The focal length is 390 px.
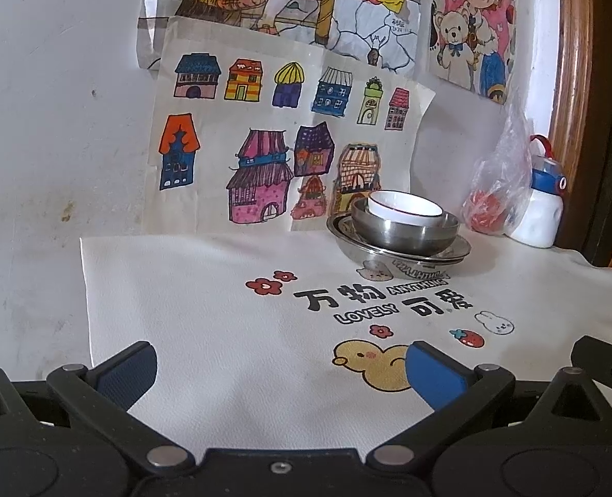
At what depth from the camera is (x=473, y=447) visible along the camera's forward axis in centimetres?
5.9

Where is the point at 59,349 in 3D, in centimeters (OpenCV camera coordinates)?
(-28.6, 11.8, 37.3)

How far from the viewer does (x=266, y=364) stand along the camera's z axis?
0.234 metres

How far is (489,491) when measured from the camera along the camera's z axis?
0.154ft

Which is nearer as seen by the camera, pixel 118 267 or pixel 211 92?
pixel 118 267

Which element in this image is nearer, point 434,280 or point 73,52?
point 73,52

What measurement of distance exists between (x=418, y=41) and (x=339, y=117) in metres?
0.180

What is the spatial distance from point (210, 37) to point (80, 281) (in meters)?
0.292

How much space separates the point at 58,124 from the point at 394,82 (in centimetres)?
41.5

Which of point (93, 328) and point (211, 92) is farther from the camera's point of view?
point (211, 92)

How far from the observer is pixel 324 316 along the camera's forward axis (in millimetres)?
302

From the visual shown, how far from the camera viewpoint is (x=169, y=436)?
16.5 cm

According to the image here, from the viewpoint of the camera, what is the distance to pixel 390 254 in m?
0.371

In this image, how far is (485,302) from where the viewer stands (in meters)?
0.370

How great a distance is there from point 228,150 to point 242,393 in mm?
277

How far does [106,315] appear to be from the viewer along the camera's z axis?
247 mm

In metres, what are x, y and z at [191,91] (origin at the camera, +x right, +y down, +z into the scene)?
(-0.114, -0.161, 0.357)

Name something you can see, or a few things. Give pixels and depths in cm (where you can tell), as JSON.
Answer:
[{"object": "white bowl", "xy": [404, 205]}, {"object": "steel bowl", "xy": [406, 234], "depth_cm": 38.3}, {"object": "wide steel plate", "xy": [402, 260], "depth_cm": 37.8}, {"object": "white cloth", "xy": [225, 309], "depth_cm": 28.6}]
